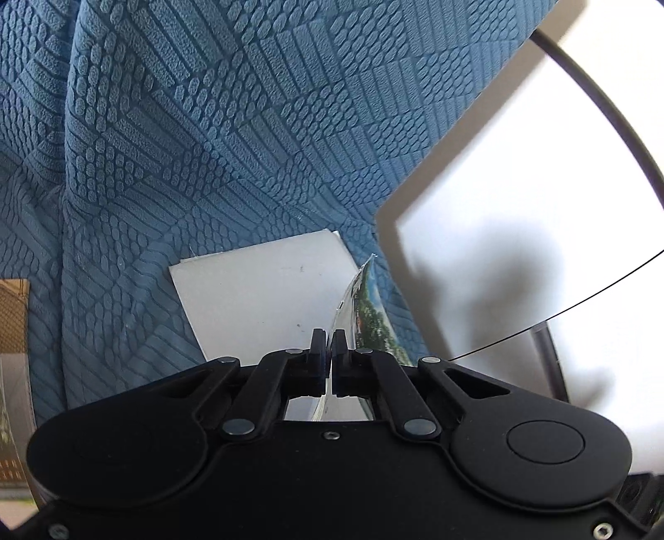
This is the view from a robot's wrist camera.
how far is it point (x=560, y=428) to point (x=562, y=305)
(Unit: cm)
Roughly 34.2 centimeters
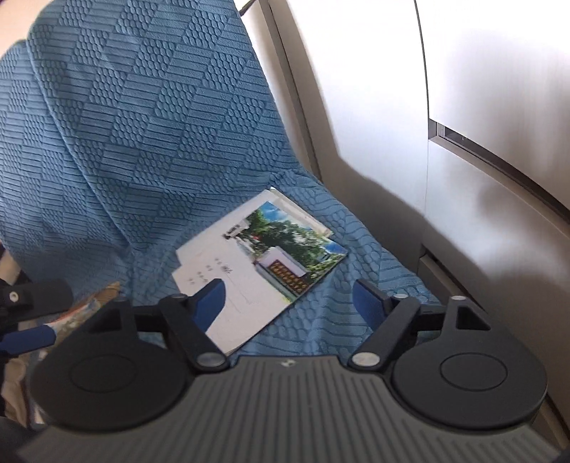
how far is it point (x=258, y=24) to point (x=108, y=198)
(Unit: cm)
Roughly 42.6 centimeters
